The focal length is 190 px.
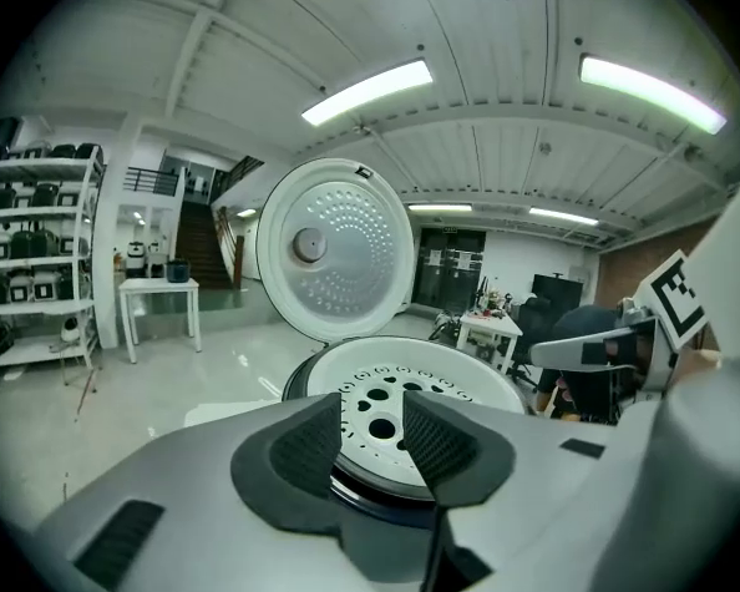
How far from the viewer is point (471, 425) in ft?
0.208

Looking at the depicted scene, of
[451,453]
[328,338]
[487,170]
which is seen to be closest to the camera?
[451,453]

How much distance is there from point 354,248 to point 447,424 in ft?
0.821

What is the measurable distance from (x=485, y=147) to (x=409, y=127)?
3.482 feet

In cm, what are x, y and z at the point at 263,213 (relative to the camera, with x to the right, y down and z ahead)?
(-11.1, -8.7, 17.3)

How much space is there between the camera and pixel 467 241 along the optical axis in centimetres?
422.1

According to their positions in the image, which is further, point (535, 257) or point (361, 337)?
point (535, 257)

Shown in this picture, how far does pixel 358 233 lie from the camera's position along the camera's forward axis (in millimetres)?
278

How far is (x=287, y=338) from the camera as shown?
2.464 meters

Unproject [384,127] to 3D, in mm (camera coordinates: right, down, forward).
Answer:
(163, -1943, 1750)

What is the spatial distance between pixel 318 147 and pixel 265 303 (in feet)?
9.351

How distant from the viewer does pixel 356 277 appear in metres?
0.287

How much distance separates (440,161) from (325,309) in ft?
10.284

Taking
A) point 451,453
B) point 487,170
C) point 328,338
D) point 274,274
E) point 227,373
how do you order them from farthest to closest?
point 487,170 → point 227,373 → point 328,338 → point 274,274 → point 451,453

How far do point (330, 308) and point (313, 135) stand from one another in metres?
2.987

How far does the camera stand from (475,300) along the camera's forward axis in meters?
2.193

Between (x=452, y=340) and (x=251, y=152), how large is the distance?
4.081 meters

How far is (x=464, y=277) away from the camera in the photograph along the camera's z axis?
4.364 m

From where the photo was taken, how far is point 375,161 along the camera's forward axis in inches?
103.62

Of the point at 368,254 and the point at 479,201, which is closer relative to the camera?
the point at 368,254

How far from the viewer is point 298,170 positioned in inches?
7.43

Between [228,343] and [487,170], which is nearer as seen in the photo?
[228,343]

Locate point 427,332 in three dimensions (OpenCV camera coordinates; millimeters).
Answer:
(1189, 740, 3716)
